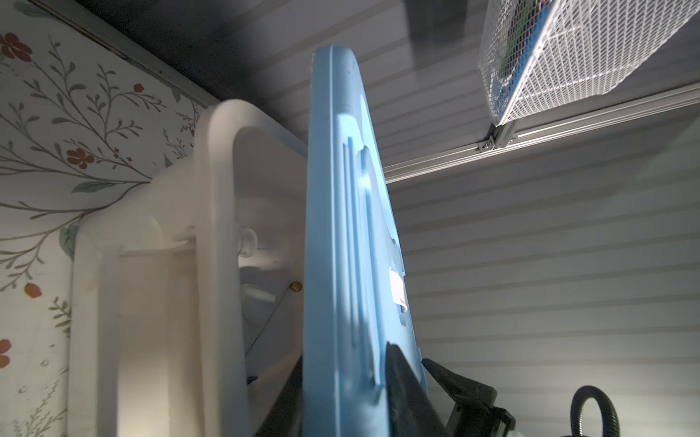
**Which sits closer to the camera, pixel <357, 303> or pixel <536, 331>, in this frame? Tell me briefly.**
Pixel <357, 303>.

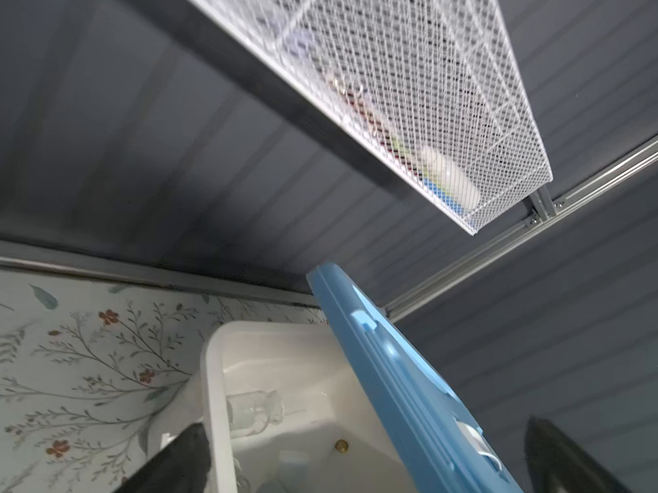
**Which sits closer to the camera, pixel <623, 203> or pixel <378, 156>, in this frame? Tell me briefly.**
Pixel <378, 156>.

